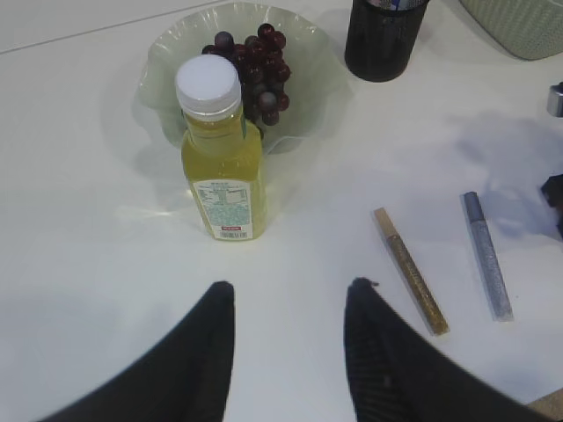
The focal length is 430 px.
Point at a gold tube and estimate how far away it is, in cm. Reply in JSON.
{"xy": [411, 270], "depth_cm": 40.9}
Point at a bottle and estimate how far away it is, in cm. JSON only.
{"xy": [222, 158], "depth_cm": 31.4}
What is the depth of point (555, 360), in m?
0.383
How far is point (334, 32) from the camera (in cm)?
57.0
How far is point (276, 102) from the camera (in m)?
0.442
